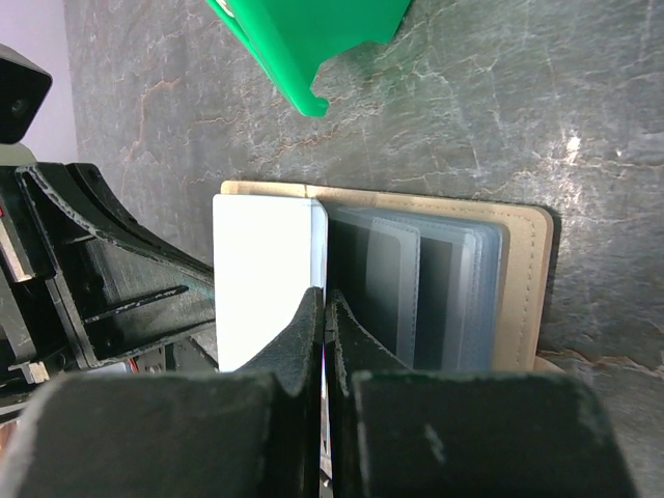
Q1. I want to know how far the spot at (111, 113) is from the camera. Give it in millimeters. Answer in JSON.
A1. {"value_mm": 390}

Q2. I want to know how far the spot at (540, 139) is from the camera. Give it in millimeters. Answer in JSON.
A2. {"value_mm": 104}

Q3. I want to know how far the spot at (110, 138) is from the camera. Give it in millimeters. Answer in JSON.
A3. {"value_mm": 405}

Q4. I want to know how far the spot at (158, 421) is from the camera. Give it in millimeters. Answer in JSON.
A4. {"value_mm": 32}

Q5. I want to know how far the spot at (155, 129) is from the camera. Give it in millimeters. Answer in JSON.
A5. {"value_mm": 308}

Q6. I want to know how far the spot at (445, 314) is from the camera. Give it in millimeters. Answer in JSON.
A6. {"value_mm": 120}

